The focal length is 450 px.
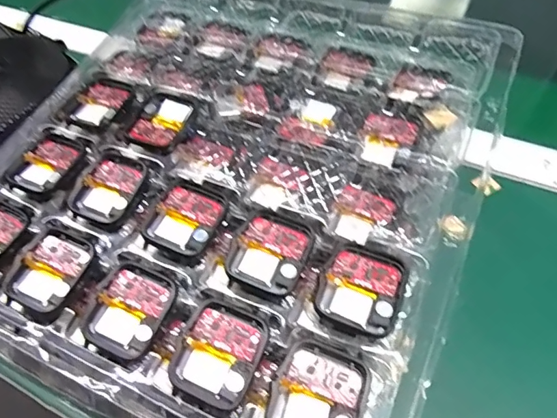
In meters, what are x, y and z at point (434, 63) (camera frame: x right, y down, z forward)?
(0.100, -0.095, 0.310)

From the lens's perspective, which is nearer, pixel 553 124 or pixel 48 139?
pixel 48 139

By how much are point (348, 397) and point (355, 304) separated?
1.68 inches

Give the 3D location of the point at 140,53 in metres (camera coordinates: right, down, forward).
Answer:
(-0.108, -0.120, 0.341)

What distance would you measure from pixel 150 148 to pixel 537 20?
723 millimetres

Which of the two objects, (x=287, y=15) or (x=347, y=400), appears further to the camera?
(x=287, y=15)

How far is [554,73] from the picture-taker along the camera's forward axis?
758 mm

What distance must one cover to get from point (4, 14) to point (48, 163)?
432mm

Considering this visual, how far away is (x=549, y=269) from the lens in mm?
324

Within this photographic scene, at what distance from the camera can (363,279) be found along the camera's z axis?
22.5 cm

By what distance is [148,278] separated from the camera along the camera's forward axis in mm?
223

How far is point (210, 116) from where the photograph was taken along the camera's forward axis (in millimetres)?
292

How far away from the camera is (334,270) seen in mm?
226

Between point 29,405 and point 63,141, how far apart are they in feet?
2.833

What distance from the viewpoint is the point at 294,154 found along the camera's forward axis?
272 millimetres

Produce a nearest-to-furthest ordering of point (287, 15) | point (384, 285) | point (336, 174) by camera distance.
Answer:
point (384, 285) → point (336, 174) → point (287, 15)

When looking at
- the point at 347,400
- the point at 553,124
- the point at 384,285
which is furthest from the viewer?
the point at 553,124

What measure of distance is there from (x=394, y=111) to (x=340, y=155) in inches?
1.88

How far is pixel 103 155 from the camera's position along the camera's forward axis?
26.4cm

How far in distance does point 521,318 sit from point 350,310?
149 millimetres

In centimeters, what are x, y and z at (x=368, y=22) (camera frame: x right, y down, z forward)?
(6.0, -12.9, 32.4)

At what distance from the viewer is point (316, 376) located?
0.641 ft
